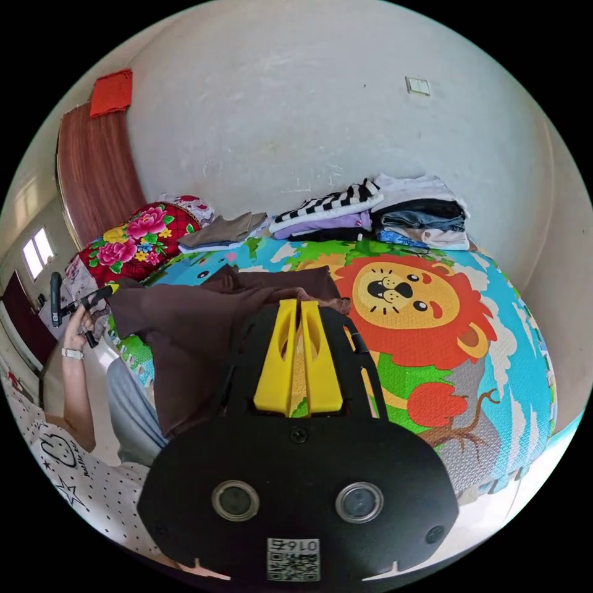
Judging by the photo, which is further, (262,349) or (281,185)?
(281,185)

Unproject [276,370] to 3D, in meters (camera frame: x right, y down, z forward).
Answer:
(-0.009, 0.030, 0.071)

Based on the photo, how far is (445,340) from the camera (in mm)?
223

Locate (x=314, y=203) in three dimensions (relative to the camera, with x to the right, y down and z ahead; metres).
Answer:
(0.068, -0.401, 0.647)

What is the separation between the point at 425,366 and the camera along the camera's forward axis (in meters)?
0.20

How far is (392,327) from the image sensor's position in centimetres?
27.1

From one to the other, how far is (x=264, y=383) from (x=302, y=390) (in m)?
0.18

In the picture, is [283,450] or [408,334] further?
[408,334]

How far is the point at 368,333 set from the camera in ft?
0.89

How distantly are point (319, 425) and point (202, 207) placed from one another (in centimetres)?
118.7

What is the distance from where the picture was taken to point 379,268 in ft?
1.33

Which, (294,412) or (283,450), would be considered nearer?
(283,450)

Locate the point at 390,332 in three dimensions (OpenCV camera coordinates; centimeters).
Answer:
(15.5, 5.3, 26.4)

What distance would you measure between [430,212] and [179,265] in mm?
963

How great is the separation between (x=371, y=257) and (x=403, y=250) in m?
0.13

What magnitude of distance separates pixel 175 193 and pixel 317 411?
4.965 feet

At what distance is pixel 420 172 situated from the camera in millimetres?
512

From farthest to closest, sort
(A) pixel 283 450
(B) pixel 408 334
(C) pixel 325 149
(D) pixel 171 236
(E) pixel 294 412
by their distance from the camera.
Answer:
(D) pixel 171 236 → (C) pixel 325 149 → (B) pixel 408 334 → (E) pixel 294 412 → (A) pixel 283 450

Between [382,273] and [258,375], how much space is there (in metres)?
0.40

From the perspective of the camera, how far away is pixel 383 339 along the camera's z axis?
0.26m

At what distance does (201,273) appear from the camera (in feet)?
1.80

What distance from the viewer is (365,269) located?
0.41 metres

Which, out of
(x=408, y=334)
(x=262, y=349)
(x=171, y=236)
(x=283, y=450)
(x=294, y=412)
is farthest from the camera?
(x=171, y=236)
